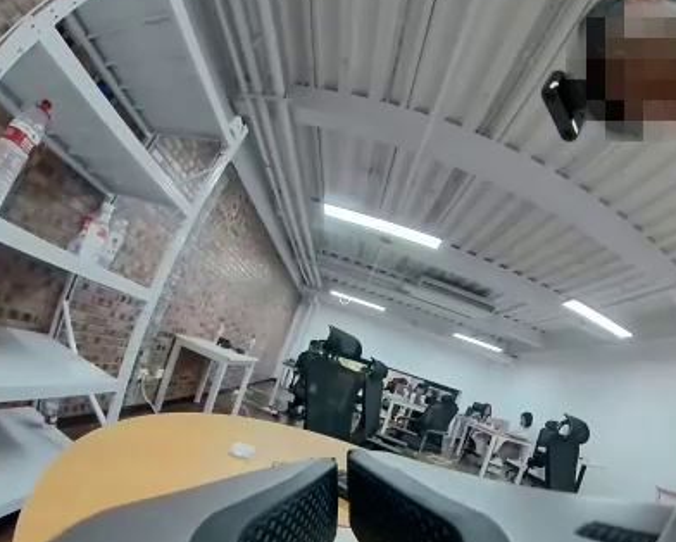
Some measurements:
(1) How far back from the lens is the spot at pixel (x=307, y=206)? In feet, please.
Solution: Its depth is about 11.0 ft.
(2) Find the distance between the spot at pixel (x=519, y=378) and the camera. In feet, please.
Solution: About 12.6 ft.
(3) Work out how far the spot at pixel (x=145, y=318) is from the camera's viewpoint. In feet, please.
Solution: Looks like 3.0 ft.
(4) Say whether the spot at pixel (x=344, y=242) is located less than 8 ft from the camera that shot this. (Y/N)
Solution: N
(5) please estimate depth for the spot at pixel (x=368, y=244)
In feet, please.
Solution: That's 12.2 ft.
